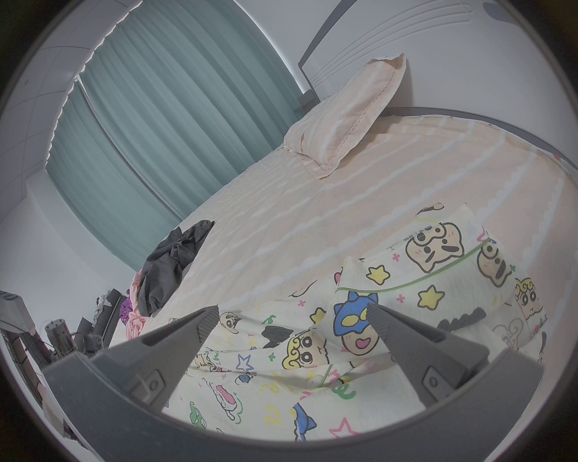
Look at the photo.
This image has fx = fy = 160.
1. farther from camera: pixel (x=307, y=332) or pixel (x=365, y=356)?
Pixel (x=307, y=332) is more distant.
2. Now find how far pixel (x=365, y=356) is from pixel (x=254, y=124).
roughly 1591 millimetres
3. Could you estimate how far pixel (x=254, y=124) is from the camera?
1222 millimetres from the camera.
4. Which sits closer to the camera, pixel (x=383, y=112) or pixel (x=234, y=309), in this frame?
That's pixel (x=234, y=309).
